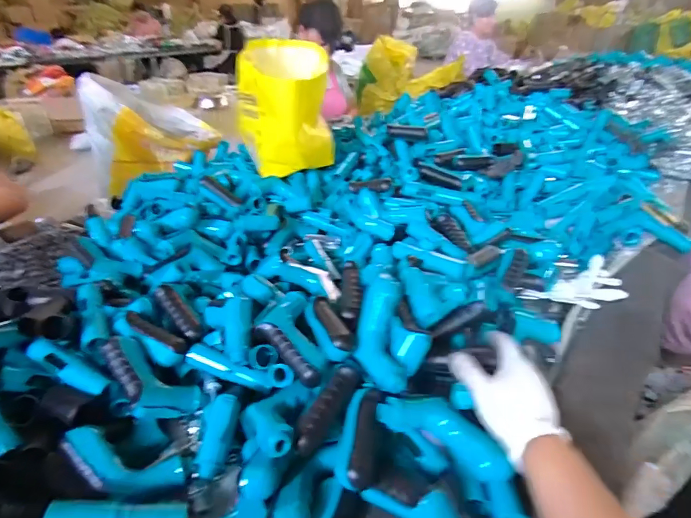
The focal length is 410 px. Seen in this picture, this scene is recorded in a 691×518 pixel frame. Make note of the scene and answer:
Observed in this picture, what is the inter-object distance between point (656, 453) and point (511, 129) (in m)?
0.970

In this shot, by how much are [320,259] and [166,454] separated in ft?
1.290

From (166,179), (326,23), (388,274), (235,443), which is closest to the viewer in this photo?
(235,443)

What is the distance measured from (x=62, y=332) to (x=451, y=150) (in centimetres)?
94.7

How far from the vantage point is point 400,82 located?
263.6 centimetres

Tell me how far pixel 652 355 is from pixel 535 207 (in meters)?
0.456

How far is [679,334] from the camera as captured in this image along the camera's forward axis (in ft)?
3.573

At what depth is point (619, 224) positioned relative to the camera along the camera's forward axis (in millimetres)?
919

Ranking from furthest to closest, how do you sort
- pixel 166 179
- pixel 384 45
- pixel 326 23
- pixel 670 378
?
1. pixel 384 45
2. pixel 326 23
3. pixel 166 179
4. pixel 670 378

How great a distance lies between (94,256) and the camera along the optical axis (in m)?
0.689

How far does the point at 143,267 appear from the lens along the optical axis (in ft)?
2.332

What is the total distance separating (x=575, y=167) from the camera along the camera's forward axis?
1156 mm

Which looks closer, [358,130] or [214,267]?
[214,267]

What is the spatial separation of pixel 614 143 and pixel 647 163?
5.03 inches

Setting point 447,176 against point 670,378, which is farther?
point 447,176

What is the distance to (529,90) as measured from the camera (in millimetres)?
1611

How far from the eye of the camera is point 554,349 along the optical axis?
626 mm

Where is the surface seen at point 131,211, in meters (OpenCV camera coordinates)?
(-0.487, -0.107, 0.940)

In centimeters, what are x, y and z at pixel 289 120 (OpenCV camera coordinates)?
(-12.8, -31.4, 93.8)

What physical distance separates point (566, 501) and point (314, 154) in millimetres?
842

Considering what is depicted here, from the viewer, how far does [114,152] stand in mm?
1551

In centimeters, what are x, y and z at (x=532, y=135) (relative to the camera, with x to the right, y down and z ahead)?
(54.9, -36.2, 122.0)

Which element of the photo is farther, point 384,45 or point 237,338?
point 384,45
